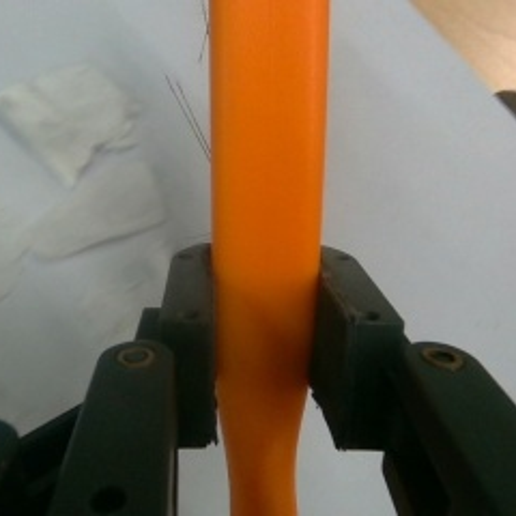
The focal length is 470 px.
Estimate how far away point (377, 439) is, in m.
0.08
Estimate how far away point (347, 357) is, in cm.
7.6
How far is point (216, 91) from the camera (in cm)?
8.5
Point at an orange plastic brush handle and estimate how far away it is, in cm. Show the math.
Location: (265, 216)
Opposite edges: (211, 258), (319, 258)
Size in the image = 319 − 211 = 108 px
Actual size ≈ 2.1 cm
Depth = focal length × actual size ÷ size in the image = 470 × 2.1 ÷ 108 = 9.1 cm
